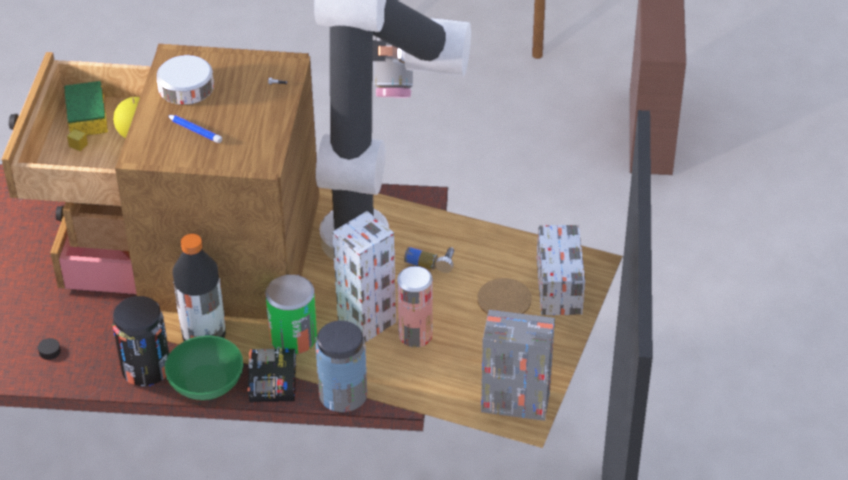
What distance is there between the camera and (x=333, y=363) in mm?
2627

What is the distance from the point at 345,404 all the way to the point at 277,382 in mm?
111

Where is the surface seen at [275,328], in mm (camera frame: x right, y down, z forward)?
(-228, 136, 2758)

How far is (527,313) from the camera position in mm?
2852

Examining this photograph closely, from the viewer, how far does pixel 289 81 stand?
2.791 m

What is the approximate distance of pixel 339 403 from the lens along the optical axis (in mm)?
2689

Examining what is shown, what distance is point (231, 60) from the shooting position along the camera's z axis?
2.829 m

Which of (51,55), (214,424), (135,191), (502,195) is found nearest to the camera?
(135,191)

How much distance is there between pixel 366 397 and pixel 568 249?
1.334 feet

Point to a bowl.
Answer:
(204, 367)

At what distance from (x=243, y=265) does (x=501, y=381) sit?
17.45 inches

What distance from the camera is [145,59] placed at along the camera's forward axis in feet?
14.866

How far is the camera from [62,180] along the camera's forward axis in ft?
8.894

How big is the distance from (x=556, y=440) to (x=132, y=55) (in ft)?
5.273

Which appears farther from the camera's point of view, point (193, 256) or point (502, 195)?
point (502, 195)

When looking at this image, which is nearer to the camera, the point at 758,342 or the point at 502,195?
the point at 758,342

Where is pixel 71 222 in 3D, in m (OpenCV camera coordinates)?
(-0.544, -0.027, 2.770)

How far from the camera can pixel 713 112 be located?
436.9 centimetres

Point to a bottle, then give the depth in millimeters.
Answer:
(198, 291), 2709 millimeters
